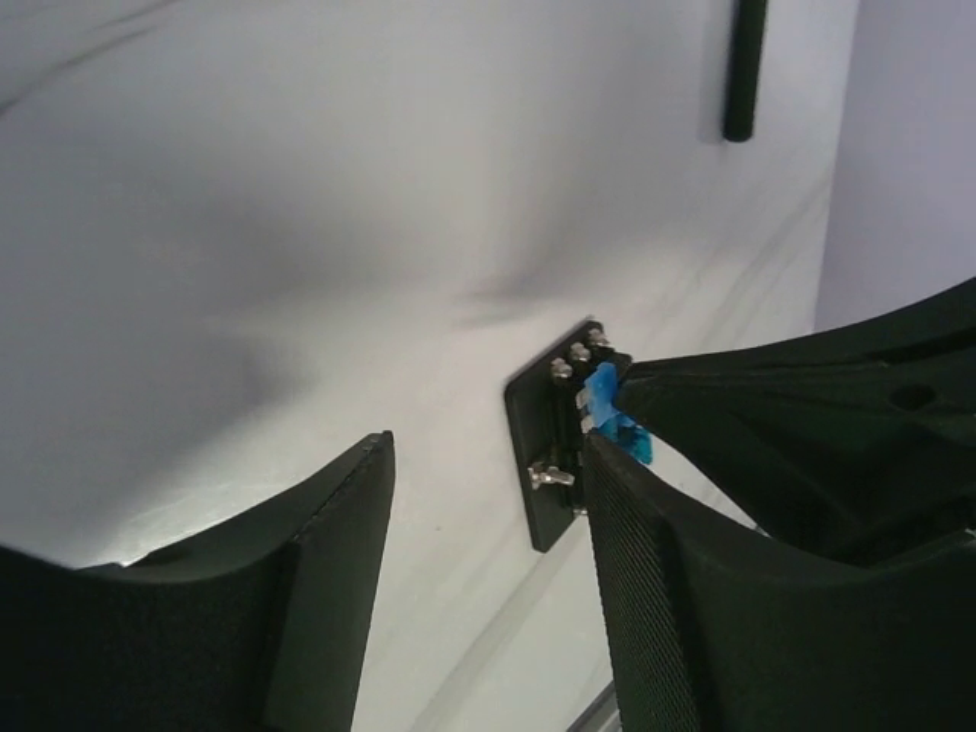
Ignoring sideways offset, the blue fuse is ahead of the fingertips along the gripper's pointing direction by 0.038 m.
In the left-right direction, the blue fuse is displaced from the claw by 0.050 m to the right.
